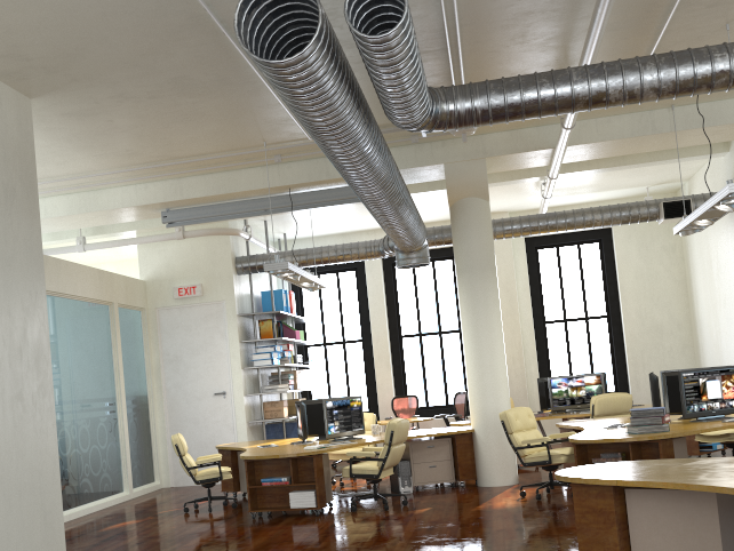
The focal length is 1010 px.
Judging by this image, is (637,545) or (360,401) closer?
(637,545)

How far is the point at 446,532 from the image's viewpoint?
31.2ft

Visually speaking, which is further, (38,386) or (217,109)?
(217,109)

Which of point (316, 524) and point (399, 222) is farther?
point (399, 222)

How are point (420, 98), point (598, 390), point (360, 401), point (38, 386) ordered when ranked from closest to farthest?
point (420, 98) < point (38, 386) < point (360, 401) < point (598, 390)

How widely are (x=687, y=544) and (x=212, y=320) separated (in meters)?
11.4

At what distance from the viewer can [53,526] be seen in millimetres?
8835

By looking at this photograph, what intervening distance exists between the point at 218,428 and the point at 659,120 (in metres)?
8.21

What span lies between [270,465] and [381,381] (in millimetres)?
8335

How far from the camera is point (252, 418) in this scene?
16921 millimetres

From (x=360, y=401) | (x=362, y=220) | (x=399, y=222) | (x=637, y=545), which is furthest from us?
(x=362, y=220)

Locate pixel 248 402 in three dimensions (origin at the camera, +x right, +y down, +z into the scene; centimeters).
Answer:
(-198, 214, 1681)

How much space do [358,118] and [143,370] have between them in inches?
387

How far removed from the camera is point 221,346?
16.7 metres

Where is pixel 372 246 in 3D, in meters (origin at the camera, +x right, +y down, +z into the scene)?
(0.06, -0.47, 16.73)

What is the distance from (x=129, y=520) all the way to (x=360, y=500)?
9.76 ft

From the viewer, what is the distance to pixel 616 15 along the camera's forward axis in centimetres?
931

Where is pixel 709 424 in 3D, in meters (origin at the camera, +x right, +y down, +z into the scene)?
(3.37, 1.50, 10.53)

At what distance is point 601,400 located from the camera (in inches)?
556

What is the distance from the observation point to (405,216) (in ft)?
40.4

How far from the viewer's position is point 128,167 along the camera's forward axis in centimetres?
1269

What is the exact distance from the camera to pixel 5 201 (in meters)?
8.68

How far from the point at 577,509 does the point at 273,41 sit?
363 cm
